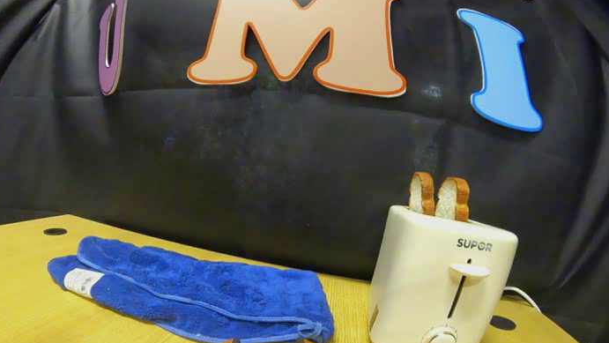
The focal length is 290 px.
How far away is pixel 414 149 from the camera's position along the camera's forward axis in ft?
1.469

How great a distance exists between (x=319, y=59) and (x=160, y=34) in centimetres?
34.1

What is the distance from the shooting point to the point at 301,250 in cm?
48.8

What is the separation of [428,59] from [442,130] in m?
0.150

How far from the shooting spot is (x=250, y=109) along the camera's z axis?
1.548 feet

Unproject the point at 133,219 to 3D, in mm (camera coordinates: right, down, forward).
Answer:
(-374, 107, 523)

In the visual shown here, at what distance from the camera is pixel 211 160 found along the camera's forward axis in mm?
489

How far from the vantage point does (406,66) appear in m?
0.445

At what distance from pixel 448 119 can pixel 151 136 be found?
0.551m

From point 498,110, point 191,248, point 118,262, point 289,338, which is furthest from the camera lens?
point 191,248

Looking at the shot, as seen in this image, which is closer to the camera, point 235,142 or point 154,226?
point 235,142

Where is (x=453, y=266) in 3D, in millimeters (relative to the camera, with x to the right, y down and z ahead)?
(135, 88, 211)

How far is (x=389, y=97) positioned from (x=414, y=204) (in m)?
0.213

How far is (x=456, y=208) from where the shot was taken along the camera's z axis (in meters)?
0.307

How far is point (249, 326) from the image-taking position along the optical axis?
239 mm

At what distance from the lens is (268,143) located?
47.4 centimetres

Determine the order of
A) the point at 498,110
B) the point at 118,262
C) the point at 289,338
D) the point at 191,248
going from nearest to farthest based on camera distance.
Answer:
the point at 289,338 < the point at 118,262 < the point at 498,110 < the point at 191,248

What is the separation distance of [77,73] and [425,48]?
2.618 feet

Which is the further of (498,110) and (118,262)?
(498,110)

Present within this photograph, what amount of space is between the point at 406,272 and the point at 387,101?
1.062ft

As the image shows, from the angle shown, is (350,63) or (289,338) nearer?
(289,338)

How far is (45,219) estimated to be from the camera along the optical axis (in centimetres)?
50.3

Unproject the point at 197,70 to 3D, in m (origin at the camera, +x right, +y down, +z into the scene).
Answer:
(-0.190, -0.223, 0.473)
